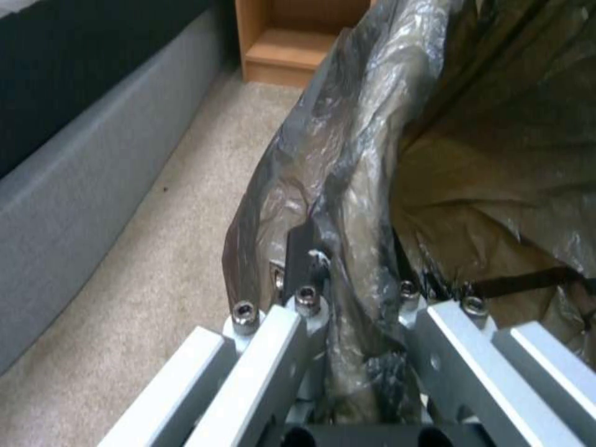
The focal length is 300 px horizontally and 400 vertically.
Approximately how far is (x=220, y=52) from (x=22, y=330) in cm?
69.0

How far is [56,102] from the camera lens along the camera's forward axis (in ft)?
1.43

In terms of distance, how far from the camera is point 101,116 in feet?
1.62

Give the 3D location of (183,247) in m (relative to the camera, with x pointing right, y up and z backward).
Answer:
(-0.205, -0.030, -0.545)

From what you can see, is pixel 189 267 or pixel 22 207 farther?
pixel 189 267

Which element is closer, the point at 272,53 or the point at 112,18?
the point at 112,18

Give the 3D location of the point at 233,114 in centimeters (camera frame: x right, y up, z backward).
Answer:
(-16.7, 22.0, -79.6)

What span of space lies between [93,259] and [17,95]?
0.21 meters

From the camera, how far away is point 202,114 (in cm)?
79.3

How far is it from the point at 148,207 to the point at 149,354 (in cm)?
25.3

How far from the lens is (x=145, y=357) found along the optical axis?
430 millimetres

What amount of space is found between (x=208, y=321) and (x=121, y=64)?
380 mm

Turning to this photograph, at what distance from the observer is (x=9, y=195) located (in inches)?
14.96

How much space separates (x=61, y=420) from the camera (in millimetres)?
383

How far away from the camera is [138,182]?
0.59 m

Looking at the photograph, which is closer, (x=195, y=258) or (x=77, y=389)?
(x=77, y=389)

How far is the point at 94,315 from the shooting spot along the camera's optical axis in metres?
0.47
